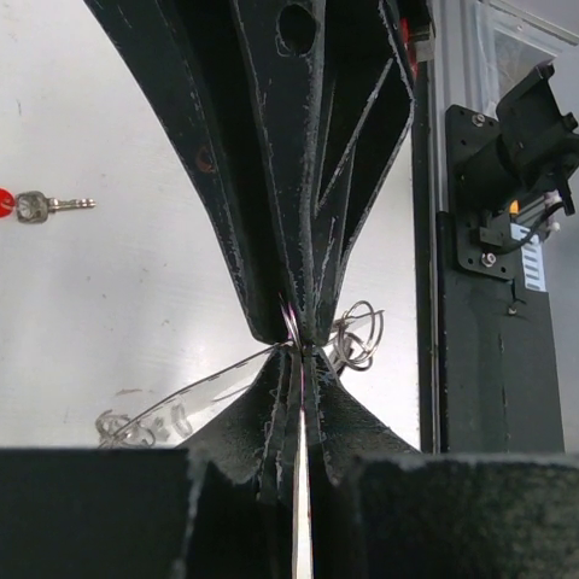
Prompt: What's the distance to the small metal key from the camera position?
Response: 375 millimetres

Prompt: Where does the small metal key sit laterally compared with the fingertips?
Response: left: 195 millimetres

